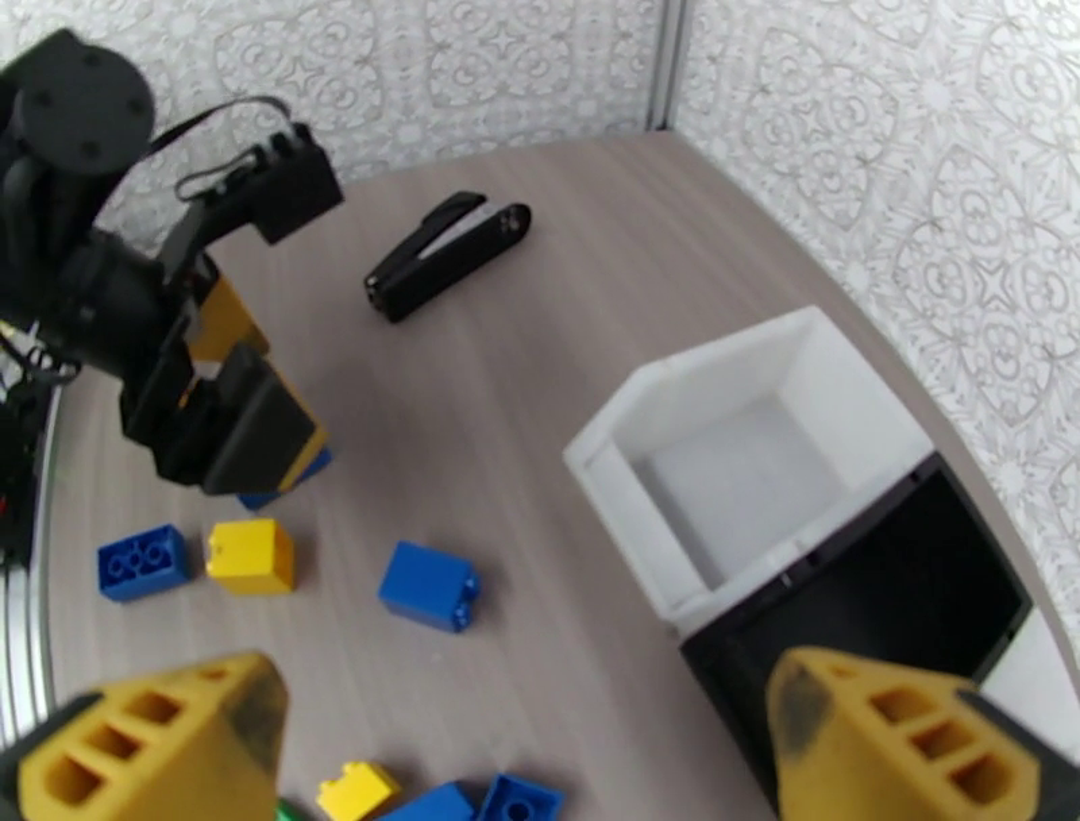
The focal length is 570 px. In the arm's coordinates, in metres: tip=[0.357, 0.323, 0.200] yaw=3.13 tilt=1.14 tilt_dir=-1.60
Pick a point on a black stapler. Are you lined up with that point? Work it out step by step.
Black stapler: at (446, 254)
Spot straight below the gripper: (526, 751)
Offset right in the picture: about -0.064 m
Offset up in the picture: about 0.328 m
Picture right, in the arm's axes = (cos(yaw), sin(yaw)) = (cos(3.13), sin(3.13)) = (-1.000, 0.012)
Picture up, in the arm's axes = (-sin(yaw), cos(yaw)) = (-0.012, -1.000)
Move = offset right * picture right + offset up * picture up = -0.064 * (-1.000, 0.012) + 0.328 * (-0.012, -1.000) = (0.060, -0.329) m
Goal = tip + move = (0.357, 0.323) + (0.060, -0.329) = (0.417, -0.006) m
Distance to move = sqrt(0.060^2 + (-0.329)^2) = 0.334 m
Lined up (within 0.02 m)? 0.334 >= 0.02, so no
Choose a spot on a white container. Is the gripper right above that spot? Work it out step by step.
White container: at (701, 370)
Spot straight below the gripper: (526, 751)
Offset right in the picture: about 0.091 m
Offset up in the picture: about 0.183 m
Picture right, in the arm's axes = (cos(yaw), sin(yaw)) = (cos(3.13), sin(3.13)) = (-1.000, 0.012)
Picture up, in the arm's axes = (-sin(yaw), cos(yaw)) = (-0.012, -1.000)
Move = offset right * picture right + offset up * picture up = 0.091 * (-1.000, 0.012) + 0.183 * (-0.012, -1.000) = (-0.093, -0.182) m
Goal = tip + move = (0.357, 0.323) + (-0.093, -0.182) = (0.264, 0.141) m
Distance to move = sqrt((-0.093)^2 + (-0.182)^2) = 0.204 m
Lined up (within 0.02 m)? 0.204 >= 0.02, so no
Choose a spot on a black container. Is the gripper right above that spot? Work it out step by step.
Black container: at (879, 594)
Spot straight below the gripper: (526, 751)
Offset right in the picture: about 0.218 m
Offset up in the picture: about 0.071 m
Picture right, in the arm's axes = (cos(yaw), sin(yaw)) = (cos(3.13), sin(3.13)) = (-1.000, 0.012)
Picture up, in the arm's axes = (-sin(yaw), cos(yaw)) = (-0.012, -1.000)
Move = offset right * picture right + offset up * picture up = 0.218 * (-1.000, 0.012) + 0.071 * (-0.012, -1.000) = (-0.219, -0.068) m
Goal = tip + move = (0.357, 0.323) + (-0.219, -0.068) = (0.138, 0.255) m
Distance to move = sqrt((-0.219)^2 + (-0.068)^2) = 0.229 m
Lined up (within 0.02 m)? 0.229 >= 0.02, so no
